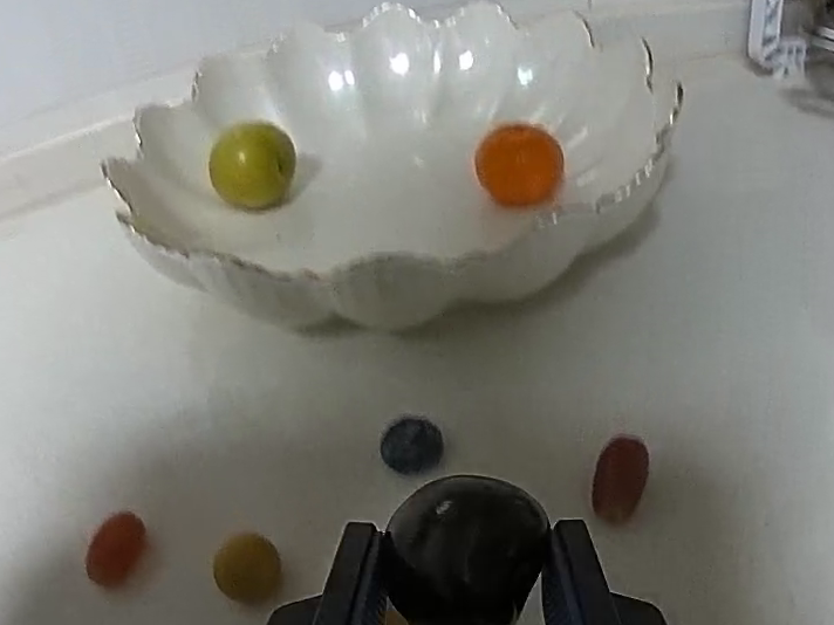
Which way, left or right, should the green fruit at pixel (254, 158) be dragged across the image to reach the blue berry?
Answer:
Right
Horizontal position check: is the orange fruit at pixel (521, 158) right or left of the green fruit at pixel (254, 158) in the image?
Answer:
Right
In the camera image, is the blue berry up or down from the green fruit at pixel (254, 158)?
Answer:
Down
